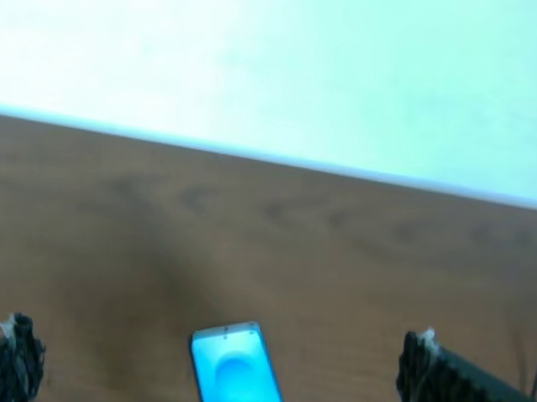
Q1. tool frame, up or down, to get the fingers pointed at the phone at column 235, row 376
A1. down

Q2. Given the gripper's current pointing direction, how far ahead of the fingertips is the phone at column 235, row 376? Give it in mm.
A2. approximately 202 mm

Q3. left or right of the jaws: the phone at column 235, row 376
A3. right

